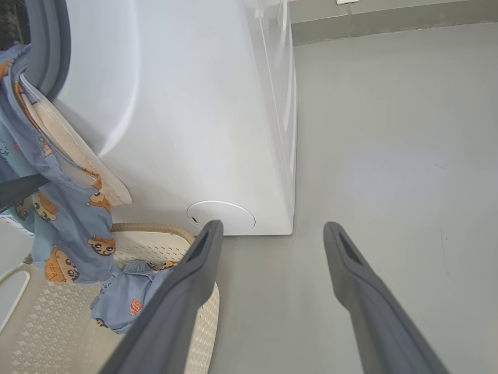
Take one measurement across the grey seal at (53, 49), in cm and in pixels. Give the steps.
Actual size ≈ 3.4 cm
Edges: (31, 49), (70, 49)
Size in the image = 70 − 31 = 39 px
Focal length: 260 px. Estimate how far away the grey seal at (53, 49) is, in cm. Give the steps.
Distance = focal length × actual size / size in the image = 260 × 3.4 / 39 = 22.7 cm
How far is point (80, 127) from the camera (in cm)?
28.5
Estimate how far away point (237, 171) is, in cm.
29.7
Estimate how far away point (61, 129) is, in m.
0.26
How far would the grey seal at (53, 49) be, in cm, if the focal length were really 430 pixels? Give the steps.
Distance = focal length × actual size / size in the image = 430 × 3.4 / 39 = 37.5 cm
